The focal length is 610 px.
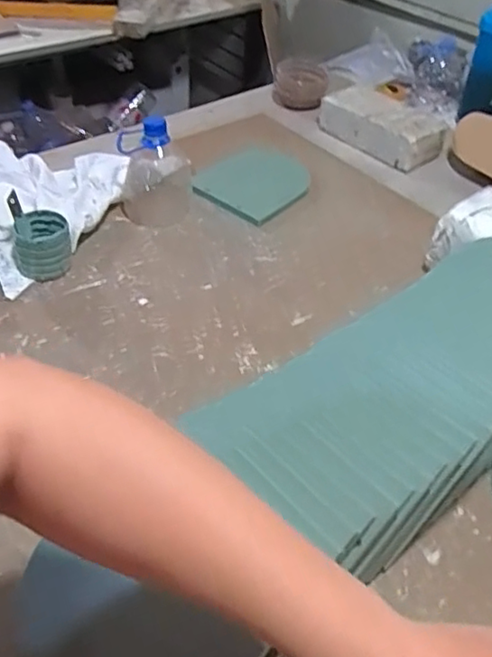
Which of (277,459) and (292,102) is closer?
(277,459)

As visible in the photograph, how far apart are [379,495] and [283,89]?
36.44 inches

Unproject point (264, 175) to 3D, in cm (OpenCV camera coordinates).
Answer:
(3.0, -24.1, 95.3)

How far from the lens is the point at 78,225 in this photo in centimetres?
78.5

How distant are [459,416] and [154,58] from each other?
72.74 inches

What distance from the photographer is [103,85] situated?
1.995m

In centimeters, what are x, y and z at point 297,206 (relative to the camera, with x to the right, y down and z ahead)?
(7.8, -18.6, 92.1)

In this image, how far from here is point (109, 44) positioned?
1.602 meters

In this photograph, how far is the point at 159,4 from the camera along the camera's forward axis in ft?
5.170

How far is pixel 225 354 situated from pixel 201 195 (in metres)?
0.311

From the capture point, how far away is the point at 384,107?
3.429 ft

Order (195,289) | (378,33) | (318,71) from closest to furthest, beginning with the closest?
(195,289) → (318,71) → (378,33)

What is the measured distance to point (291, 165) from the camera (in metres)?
0.989

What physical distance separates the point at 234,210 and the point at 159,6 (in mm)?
988

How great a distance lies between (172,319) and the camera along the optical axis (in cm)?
72.7

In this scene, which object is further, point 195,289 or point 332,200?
point 332,200

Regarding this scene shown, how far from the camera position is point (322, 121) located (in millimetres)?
1108

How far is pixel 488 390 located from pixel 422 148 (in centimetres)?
59.6

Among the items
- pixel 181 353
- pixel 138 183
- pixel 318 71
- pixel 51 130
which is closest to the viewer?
pixel 181 353

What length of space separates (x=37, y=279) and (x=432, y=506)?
536 mm

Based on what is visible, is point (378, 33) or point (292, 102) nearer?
point (292, 102)

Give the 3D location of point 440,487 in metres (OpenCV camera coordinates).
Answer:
(0.155, 0.126, 0.493)

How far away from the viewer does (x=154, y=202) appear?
0.880 meters
